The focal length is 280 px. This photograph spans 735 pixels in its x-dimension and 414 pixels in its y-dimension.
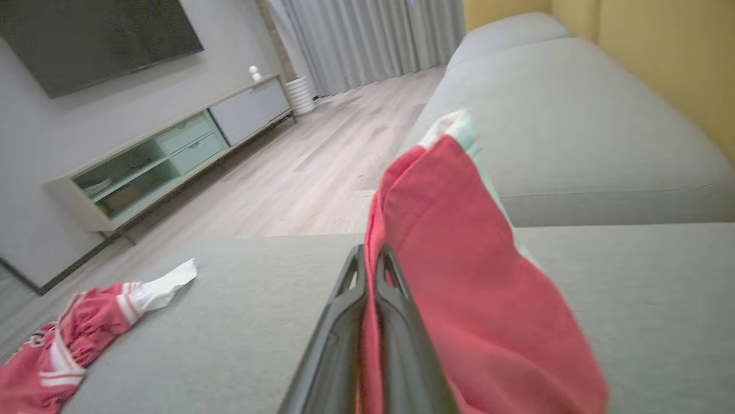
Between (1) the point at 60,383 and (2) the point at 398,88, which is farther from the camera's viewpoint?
(2) the point at 398,88

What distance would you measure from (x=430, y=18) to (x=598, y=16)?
2312mm

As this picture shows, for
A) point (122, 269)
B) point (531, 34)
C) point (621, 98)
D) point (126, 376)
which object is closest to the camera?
point (126, 376)

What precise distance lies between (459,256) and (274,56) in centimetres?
371.3

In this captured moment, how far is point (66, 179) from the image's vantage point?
139.8 centimetres

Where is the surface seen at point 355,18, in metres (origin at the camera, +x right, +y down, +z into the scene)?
(-0.135, -2.350, 3.097)

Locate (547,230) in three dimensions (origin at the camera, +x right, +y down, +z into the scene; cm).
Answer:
(20.4, 0.1, 31.9)

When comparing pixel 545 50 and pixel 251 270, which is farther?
pixel 545 50

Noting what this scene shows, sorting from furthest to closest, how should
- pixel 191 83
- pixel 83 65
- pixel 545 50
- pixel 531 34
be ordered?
pixel 191 83
pixel 83 65
pixel 531 34
pixel 545 50

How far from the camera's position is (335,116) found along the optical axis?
268.0 centimetres

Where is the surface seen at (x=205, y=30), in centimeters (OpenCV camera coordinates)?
(-141.5, -174.5, 240.8)

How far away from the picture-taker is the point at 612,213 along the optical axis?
380 mm

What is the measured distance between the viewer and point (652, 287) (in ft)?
0.72

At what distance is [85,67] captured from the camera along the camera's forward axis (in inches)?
64.37

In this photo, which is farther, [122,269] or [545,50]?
[122,269]

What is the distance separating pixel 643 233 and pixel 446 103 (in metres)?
0.64

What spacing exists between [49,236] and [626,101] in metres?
2.62

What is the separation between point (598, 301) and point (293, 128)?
2.98 m

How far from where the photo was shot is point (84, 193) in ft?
4.79

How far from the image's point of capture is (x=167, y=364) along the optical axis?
12.18 inches

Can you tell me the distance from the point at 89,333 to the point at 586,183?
72.4 cm

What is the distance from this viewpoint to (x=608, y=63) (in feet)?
2.27

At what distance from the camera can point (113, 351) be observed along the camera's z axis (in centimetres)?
36.2
